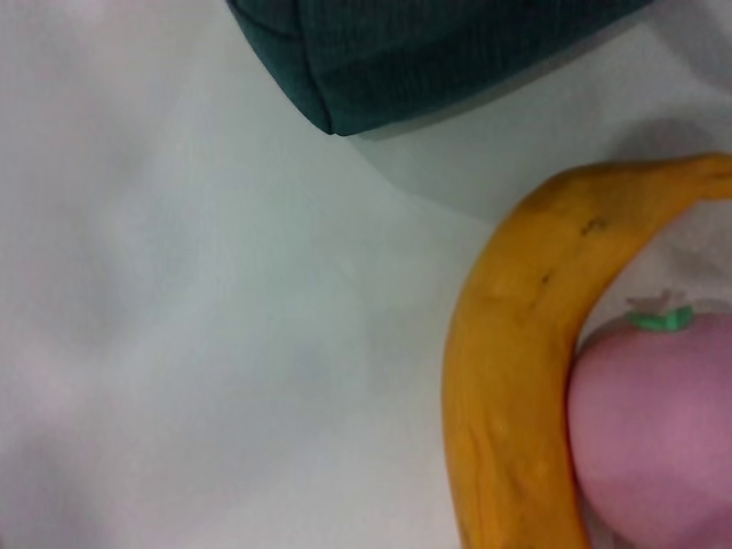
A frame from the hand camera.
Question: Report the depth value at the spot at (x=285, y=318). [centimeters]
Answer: 23.4 cm

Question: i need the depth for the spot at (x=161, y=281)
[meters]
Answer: 0.243 m

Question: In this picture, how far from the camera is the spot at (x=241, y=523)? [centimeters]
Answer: 23.8 cm

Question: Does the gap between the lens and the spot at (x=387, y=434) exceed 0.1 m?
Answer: Yes

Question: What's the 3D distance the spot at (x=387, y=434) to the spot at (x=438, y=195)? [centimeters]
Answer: 8.1 cm

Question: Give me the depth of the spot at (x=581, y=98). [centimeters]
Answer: 21.9 cm

